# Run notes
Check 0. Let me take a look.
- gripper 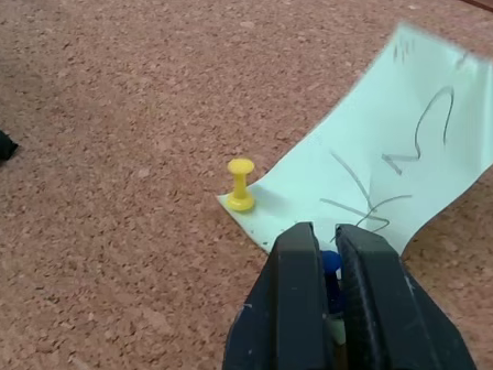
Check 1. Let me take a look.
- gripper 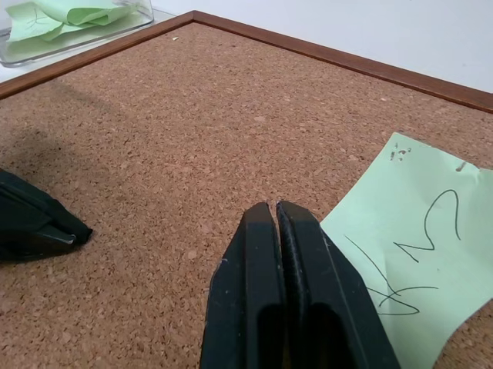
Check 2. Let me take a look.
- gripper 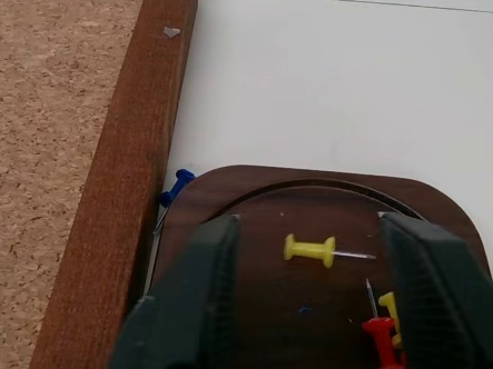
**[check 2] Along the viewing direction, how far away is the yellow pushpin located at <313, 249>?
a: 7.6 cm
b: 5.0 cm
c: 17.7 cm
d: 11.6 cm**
d: 11.6 cm

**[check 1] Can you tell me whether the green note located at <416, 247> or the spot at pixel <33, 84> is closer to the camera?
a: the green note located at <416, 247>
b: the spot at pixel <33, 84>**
a: the green note located at <416, 247>

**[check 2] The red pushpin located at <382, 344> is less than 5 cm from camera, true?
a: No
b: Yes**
a: No

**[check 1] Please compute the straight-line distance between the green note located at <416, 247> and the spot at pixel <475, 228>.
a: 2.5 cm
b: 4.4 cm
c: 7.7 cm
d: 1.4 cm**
a: 2.5 cm

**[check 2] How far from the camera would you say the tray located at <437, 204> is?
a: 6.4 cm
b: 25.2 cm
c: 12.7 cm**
c: 12.7 cm

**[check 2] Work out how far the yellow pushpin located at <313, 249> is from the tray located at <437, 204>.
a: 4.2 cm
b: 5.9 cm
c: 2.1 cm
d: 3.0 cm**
a: 4.2 cm

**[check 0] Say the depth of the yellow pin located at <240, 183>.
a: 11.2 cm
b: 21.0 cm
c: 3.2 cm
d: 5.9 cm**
a: 11.2 cm

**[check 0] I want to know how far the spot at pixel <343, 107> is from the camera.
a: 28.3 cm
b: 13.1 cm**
b: 13.1 cm

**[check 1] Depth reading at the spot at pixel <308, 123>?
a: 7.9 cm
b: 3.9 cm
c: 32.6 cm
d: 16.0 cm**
d: 16.0 cm

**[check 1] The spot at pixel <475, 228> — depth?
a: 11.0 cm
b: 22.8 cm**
a: 11.0 cm

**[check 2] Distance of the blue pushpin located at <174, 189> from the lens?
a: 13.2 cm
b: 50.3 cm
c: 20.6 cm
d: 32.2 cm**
a: 13.2 cm

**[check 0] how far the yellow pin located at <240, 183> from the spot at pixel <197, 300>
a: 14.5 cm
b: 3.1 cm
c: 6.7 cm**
b: 3.1 cm

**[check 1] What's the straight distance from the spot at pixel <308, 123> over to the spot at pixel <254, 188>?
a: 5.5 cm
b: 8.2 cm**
a: 5.5 cm

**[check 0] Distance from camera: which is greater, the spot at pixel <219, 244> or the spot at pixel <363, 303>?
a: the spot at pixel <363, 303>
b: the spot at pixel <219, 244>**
b: the spot at pixel <219, 244>

